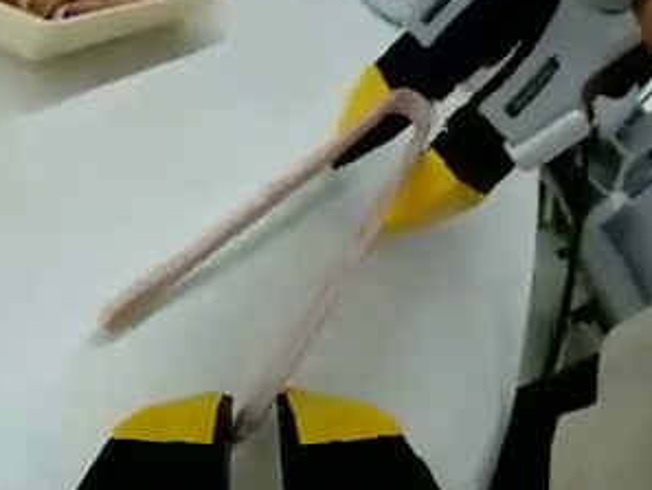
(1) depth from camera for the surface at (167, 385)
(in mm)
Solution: The camera is 123 mm from the surface at (167, 385).
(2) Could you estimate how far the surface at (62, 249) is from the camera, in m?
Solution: The camera is 0.124 m from the surface at (62, 249).
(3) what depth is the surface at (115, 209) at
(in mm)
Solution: Close to 142 mm.
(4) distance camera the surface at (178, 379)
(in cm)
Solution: Around 12.6 cm.
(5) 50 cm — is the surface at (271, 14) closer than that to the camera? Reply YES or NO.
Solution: YES
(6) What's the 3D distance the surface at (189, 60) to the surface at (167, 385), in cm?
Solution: ~15.6 cm
